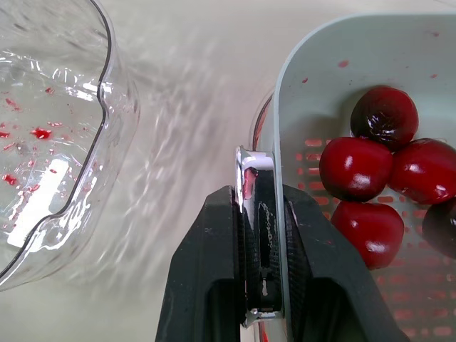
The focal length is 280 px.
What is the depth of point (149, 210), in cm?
17.7
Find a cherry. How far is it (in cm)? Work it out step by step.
Position in the image: (385, 114)
Edge pixels: (356, 104), (417, 129)
Apparent span = sqrt((417 - 356)^2 + (129 - 104)^2) = 66 px
Actual span ≈ 2.9 cm
Distance from the camera = focal length * actual span / apparent span = 280 * 2.9 / 66 = 12.3 cm
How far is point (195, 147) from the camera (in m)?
0.188
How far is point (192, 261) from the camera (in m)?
0.061
